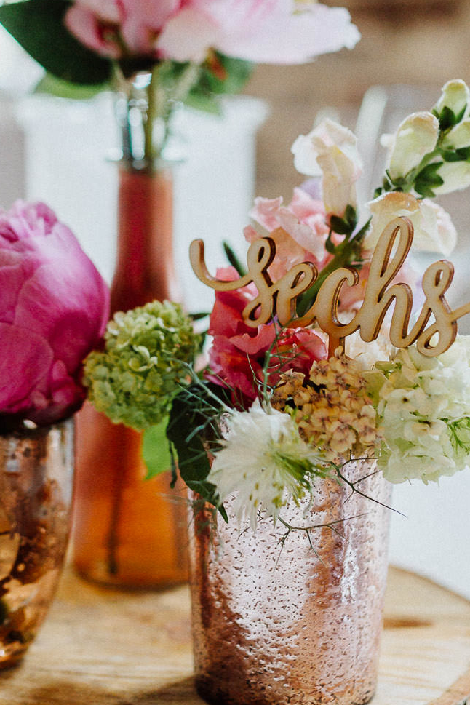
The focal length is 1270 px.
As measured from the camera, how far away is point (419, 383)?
0.53 metres

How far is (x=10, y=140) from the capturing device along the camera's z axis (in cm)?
164

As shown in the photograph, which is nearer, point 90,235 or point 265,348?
point 265,348

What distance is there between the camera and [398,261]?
55cm

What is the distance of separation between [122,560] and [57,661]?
0.13m

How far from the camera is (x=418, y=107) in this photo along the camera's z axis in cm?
128

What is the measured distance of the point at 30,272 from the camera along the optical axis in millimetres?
588

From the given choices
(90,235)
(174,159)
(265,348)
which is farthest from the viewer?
(90,235)

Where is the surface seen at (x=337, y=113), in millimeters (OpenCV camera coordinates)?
(166, -385, 2026)

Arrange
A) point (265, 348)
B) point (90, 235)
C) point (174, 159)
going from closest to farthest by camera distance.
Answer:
point (265, 348)
point (174, 159)
point (90, 235)

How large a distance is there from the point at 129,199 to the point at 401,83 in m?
2.18

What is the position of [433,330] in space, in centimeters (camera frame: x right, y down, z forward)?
(8, -1, 54)

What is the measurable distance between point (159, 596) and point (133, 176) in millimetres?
256

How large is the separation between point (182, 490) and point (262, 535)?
0.15 m

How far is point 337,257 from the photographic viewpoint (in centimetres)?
57

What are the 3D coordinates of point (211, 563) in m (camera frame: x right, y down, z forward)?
(-0.01, 0.10, 0.59)

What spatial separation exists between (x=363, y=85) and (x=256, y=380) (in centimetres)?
246

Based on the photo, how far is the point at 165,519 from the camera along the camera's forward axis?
0.80 meters

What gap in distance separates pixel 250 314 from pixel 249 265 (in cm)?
3

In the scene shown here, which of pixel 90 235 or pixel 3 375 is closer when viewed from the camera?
pixel 3 375

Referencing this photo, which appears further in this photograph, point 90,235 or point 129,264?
point 90,235

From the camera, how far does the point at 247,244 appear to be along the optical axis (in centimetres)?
61

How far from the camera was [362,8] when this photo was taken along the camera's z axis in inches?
114
